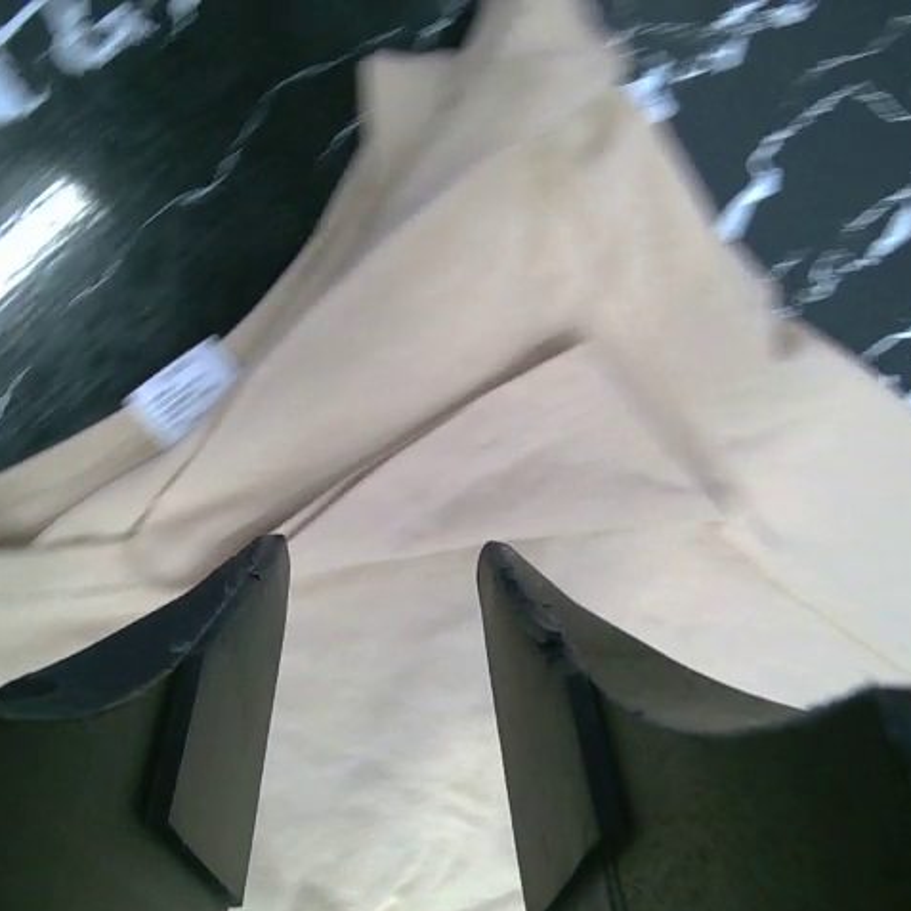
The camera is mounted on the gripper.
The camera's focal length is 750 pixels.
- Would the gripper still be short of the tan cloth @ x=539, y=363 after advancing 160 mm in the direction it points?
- No.
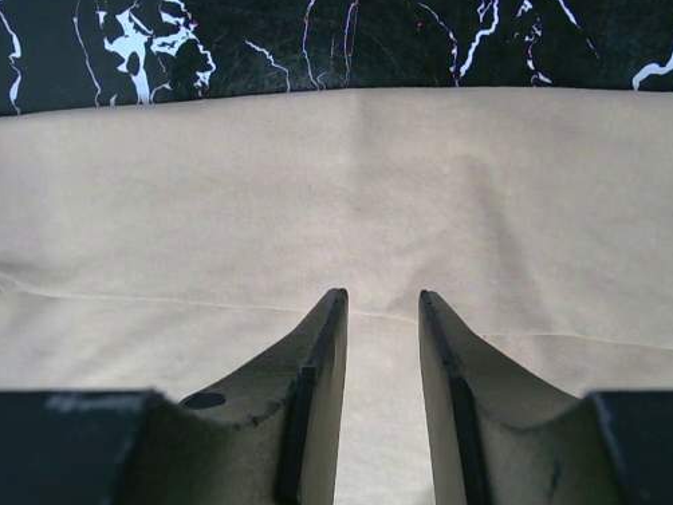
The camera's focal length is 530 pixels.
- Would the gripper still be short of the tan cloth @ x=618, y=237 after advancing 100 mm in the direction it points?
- No.
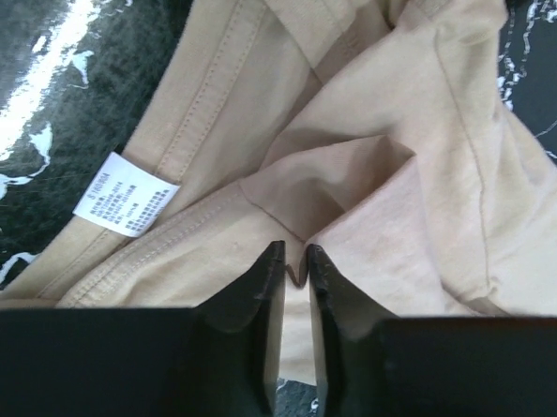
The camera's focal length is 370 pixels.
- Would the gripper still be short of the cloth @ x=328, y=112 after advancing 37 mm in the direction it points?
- Yes.
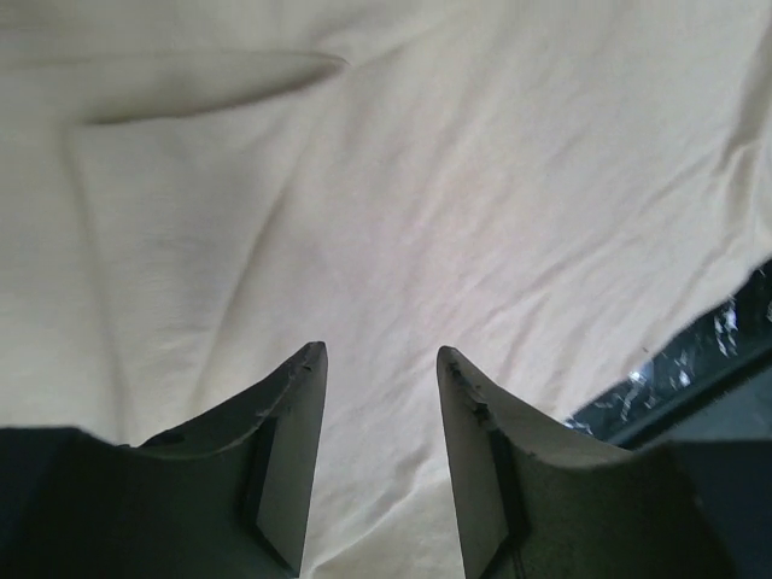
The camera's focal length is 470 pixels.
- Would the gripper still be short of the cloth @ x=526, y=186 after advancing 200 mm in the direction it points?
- No.
